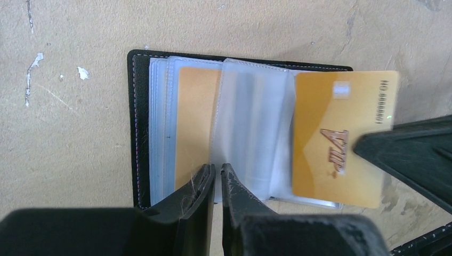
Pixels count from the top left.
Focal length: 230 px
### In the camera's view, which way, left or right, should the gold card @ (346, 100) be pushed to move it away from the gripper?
right

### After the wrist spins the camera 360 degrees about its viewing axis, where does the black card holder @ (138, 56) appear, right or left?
left

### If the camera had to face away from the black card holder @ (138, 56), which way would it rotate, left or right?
right

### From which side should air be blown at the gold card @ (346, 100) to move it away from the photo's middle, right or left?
left

